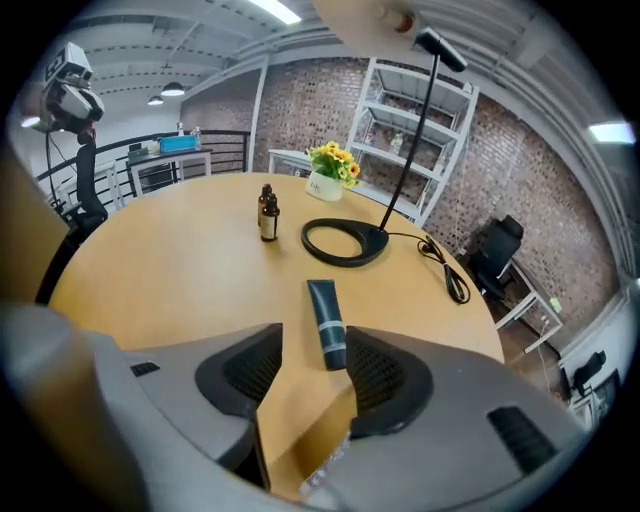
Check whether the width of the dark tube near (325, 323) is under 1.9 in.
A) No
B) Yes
B

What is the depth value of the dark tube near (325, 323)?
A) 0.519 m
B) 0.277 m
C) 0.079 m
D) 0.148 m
D

